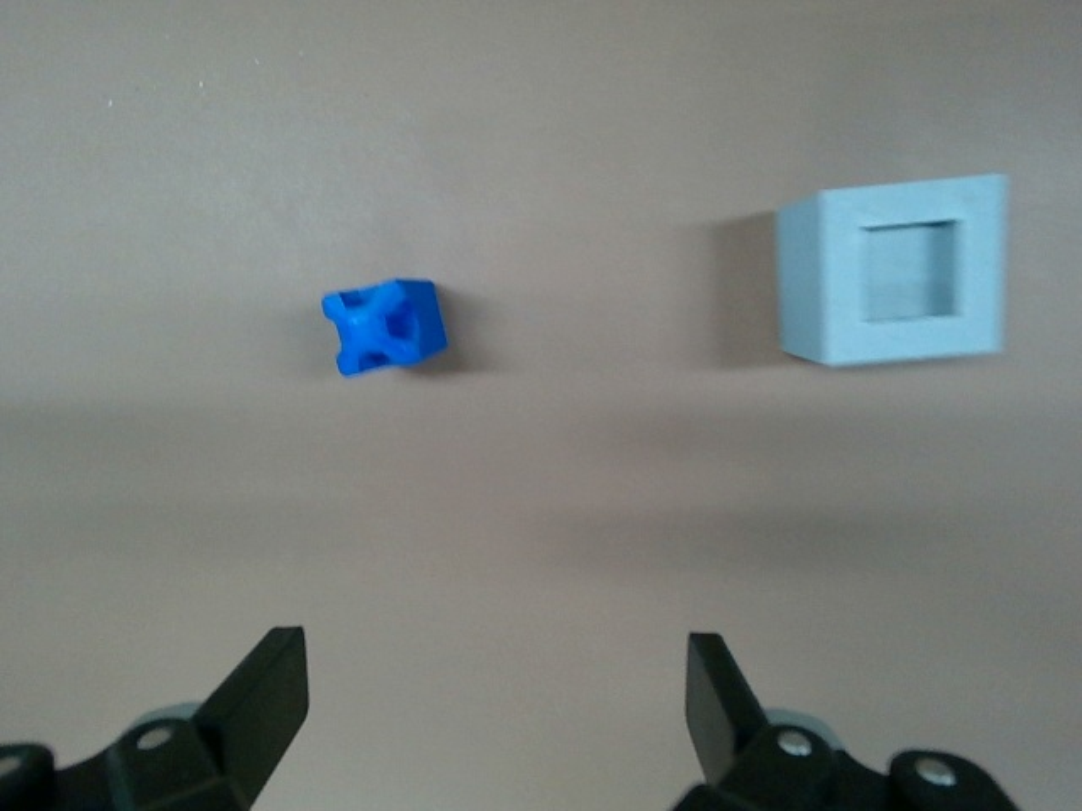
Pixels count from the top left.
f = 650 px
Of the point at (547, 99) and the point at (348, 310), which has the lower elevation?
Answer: The point at (547, 99)
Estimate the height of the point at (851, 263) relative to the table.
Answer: About 7.6 cm
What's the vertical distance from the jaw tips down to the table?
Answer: About 28.1 cm
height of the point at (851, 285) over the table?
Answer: About 7.5 cm
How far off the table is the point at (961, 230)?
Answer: About 7.5 cm
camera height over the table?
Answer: About 42.4 cm
